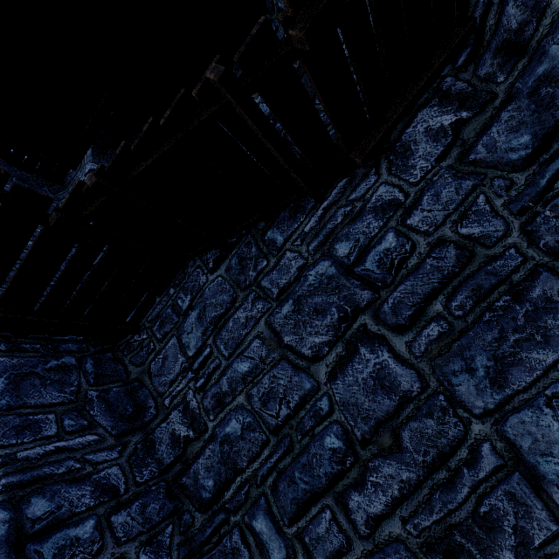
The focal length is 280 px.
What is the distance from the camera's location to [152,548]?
2873 mm

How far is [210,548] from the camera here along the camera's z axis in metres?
2.96

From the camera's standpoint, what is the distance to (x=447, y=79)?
9.54 feet

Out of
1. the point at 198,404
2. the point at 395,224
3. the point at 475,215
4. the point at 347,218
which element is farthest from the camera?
the point at 198,404

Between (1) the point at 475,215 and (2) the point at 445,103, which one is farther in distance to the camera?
(2) the point at 445,103

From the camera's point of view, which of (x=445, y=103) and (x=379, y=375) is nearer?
(x=379, y=375)

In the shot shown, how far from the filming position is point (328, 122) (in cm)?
356

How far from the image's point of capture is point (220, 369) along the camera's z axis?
351cm

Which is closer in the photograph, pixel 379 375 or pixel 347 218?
pixel 379 375

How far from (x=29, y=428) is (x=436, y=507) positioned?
13.1 ft

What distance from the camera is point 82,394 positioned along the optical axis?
370 cm

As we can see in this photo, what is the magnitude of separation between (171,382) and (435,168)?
411 centimetres

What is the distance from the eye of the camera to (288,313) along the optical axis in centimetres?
321

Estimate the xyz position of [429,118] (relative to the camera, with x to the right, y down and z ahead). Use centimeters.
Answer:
(156, -168, 291)

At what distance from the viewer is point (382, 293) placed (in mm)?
2732

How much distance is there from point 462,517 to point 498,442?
0.61 meters

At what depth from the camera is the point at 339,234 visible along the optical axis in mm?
3117

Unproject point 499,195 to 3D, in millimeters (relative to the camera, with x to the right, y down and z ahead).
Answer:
(1908, -732, 2428)

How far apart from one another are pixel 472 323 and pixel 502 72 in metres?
2.35

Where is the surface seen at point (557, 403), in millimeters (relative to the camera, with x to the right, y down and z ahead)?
(1945, 870, 1954)

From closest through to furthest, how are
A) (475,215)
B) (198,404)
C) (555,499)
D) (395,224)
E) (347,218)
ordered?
(555,499), (475,215), (395,224), (347,218), (198,404)

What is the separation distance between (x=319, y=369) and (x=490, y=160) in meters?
2.52

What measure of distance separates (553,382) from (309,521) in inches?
91.5
